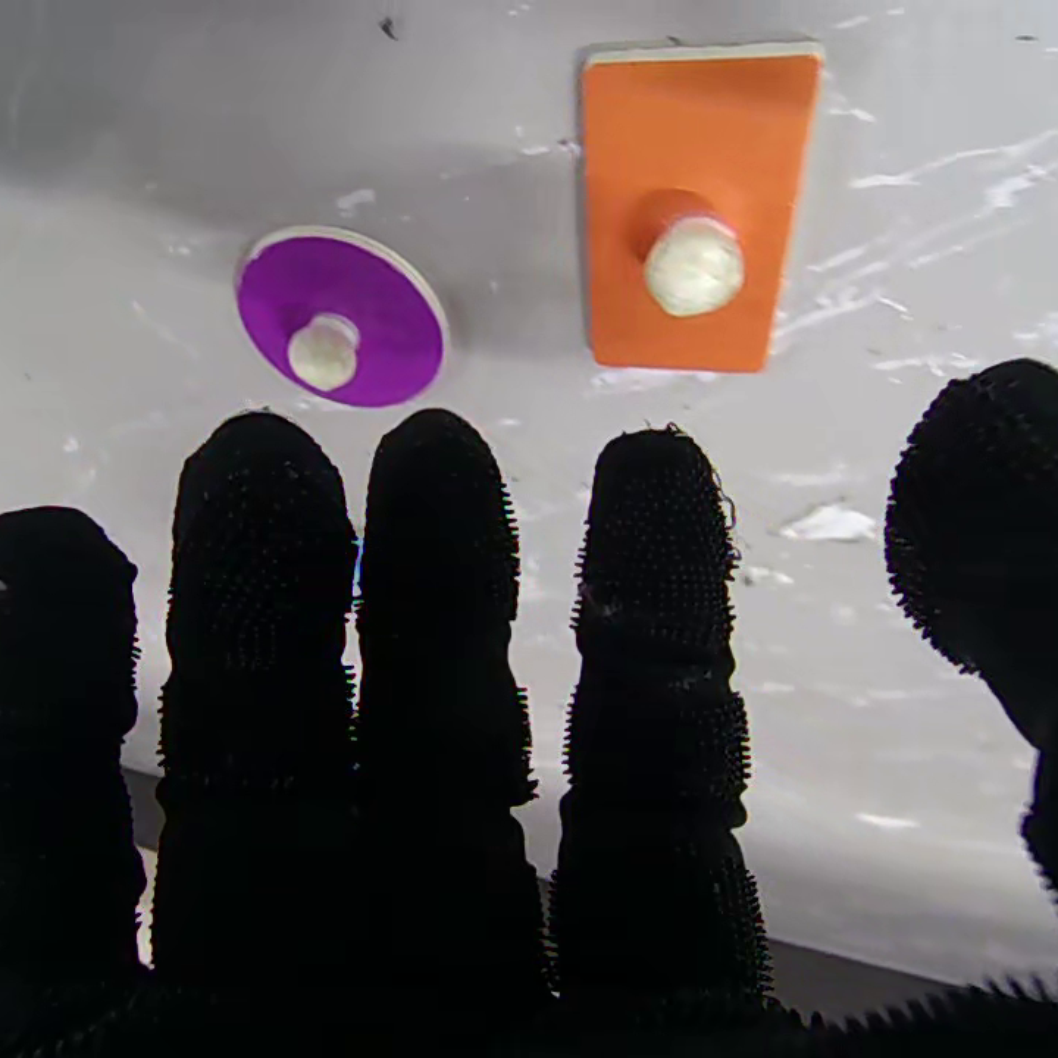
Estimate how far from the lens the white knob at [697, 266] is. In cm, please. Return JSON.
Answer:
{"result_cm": 11.7}
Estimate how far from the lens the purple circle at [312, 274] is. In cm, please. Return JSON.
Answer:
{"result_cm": 15.0}
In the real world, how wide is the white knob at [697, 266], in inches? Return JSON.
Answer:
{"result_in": 0.5}
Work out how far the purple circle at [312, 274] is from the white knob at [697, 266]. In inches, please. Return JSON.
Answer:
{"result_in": 2.7}
